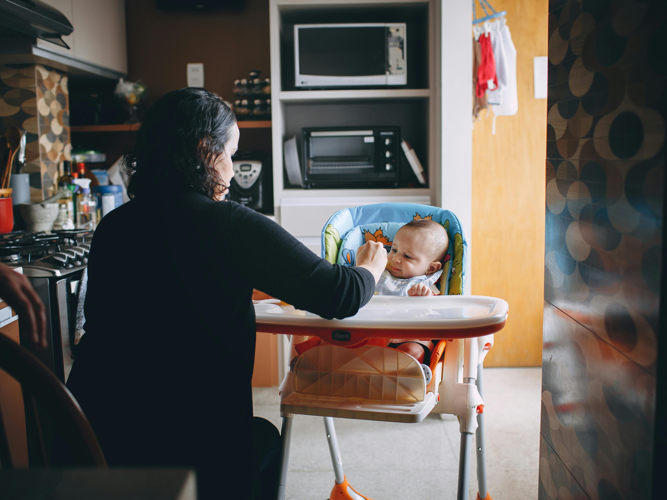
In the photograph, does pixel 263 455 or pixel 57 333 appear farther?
pixel 57 333

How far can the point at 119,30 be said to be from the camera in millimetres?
2791

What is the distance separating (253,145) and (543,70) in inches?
64.4

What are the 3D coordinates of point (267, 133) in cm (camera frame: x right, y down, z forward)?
(-38, -67, 301)

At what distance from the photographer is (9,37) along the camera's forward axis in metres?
2.02

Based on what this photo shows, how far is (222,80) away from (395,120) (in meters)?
0.99

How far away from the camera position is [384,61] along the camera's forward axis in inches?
97.4

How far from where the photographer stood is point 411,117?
2864 mm

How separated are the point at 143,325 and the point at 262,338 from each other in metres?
1.70

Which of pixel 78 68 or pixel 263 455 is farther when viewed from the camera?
pixel 78 68

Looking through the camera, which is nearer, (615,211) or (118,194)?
(615,211)

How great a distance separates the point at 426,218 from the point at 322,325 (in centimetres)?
81

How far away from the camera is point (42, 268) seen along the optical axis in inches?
65.1

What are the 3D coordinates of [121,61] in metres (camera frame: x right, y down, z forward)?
(-1.14, -1.01, 2.83)

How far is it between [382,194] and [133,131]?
134cm

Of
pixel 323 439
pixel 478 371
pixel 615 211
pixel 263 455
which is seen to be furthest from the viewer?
pixel 323 439

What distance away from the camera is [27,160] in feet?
7.88

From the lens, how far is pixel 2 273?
2.24 ft

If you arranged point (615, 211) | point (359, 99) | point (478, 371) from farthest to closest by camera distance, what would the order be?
point (359, 99) > point (478, 371) > point (615, 211)

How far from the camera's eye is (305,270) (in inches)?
40.2

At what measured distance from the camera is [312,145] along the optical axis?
2591 millimetres

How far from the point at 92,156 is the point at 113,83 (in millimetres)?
452

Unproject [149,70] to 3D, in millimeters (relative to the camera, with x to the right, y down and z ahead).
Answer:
(-1036, -1009, 2956)
